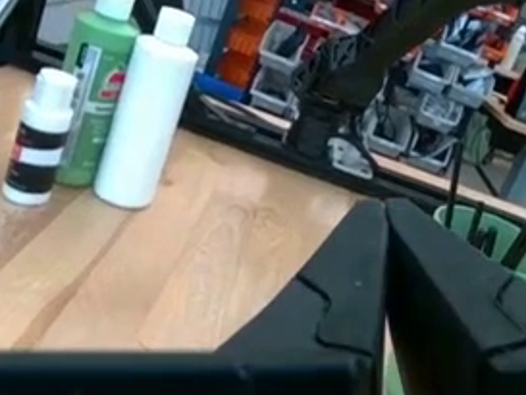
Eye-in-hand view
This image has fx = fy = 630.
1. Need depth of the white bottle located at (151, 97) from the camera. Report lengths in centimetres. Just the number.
48.4
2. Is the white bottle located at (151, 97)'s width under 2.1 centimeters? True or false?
False
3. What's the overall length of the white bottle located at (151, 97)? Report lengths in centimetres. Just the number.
16.2
